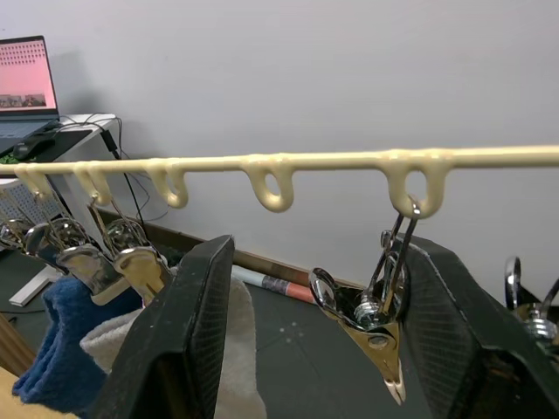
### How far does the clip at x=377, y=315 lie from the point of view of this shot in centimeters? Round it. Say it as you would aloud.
Nine centimetres

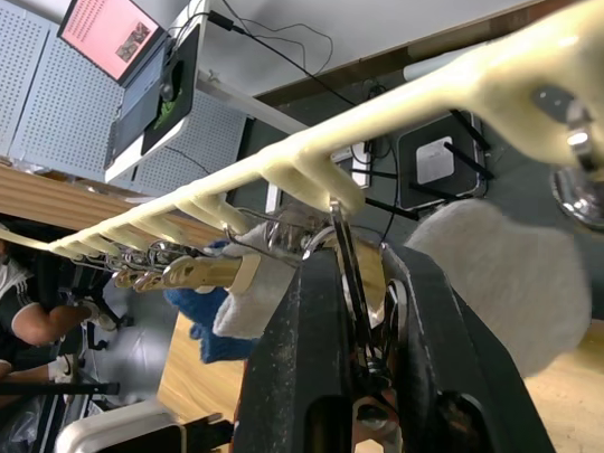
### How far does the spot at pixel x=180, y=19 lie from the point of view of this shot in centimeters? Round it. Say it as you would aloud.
One hundred thirteen centimetres

